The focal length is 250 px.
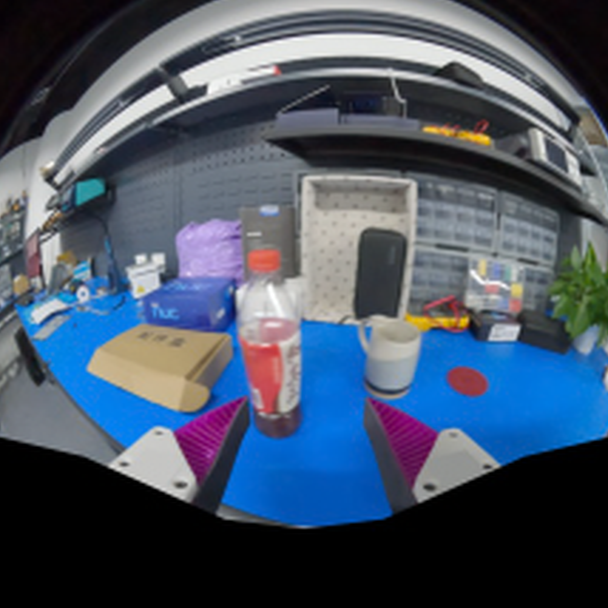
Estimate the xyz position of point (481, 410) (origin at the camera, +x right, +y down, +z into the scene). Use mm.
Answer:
(284, 172, 291)

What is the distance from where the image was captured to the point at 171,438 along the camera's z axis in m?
0.084

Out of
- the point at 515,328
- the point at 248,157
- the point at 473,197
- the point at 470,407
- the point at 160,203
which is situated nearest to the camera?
the point at 470,407

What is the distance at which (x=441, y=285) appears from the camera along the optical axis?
1.935ft

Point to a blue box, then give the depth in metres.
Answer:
(191, 302), 0.486 metres

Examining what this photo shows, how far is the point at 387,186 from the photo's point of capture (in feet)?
1.607

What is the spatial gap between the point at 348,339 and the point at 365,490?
1.145 feet

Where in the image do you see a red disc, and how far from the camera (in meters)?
[467, 382], 0.362 meters

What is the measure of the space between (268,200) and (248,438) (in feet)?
2.405

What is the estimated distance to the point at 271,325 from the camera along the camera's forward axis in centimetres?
22.8

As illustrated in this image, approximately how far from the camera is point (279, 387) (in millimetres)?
255

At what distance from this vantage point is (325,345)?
512 millimetres

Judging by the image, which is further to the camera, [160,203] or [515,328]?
[160,203]

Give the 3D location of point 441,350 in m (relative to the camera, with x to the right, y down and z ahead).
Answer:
(0.297, 0.102, 0.470)

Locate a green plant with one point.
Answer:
(589, 294)

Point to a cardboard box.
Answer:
(160,365)

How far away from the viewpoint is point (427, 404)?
329 millimetres

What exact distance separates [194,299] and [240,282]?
189 mm

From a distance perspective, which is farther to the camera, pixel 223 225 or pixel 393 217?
pixel 223 225

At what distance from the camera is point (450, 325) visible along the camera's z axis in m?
0.528

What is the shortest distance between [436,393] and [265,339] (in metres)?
0.306

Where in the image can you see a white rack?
[356,248]

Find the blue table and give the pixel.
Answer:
(512,399)
